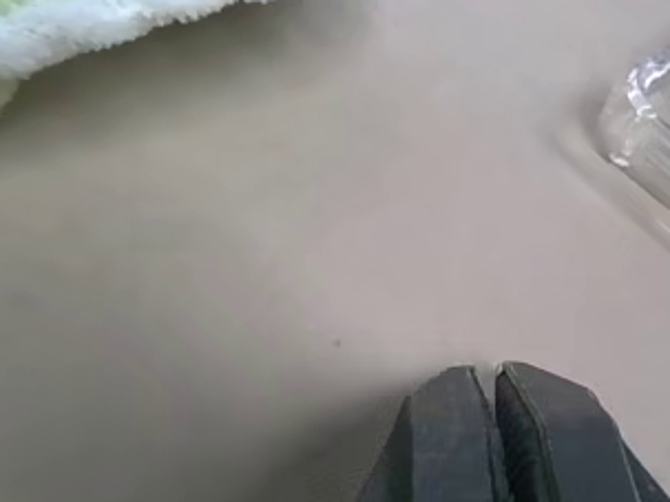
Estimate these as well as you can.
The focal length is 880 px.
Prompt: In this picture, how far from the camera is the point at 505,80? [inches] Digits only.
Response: 5.3

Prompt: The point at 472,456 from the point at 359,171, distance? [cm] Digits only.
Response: 7.1

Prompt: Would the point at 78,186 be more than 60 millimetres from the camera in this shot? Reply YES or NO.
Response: YES

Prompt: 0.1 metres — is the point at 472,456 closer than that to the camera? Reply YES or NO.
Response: YES

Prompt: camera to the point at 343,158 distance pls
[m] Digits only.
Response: 0.137

